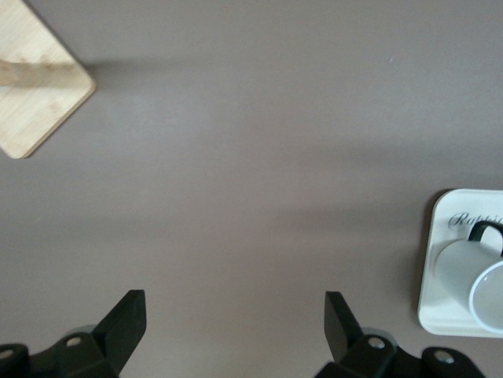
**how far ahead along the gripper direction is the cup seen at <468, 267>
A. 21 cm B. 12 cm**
A

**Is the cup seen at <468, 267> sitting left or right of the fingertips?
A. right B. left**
A

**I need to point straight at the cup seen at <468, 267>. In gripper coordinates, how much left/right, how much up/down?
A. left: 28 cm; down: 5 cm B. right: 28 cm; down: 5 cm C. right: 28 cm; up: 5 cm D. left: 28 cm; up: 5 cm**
B

